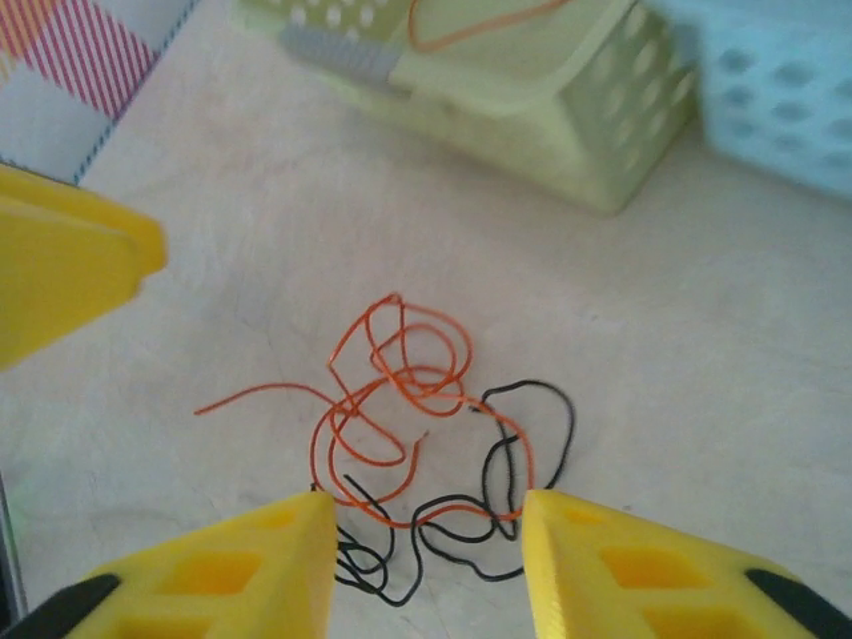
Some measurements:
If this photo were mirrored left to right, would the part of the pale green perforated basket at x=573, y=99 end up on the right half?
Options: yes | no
no
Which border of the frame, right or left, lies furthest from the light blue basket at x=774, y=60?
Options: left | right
left
